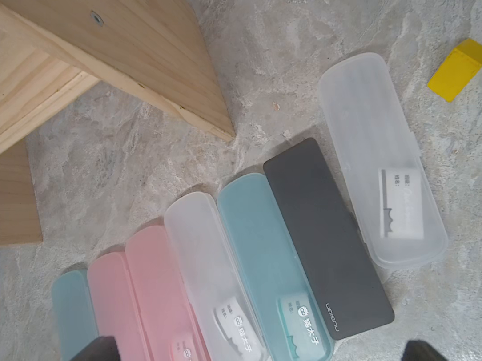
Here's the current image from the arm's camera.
Suppose the robot's fingers can barely span the yellow block at pixel (468, 57). Would they span the pink pencil case at pixel (178, 347)?
Answer:
No.
If we cropped this photo down to only its left half, would the black case at pixel (343, 279) still be in it?
Answer:
No.
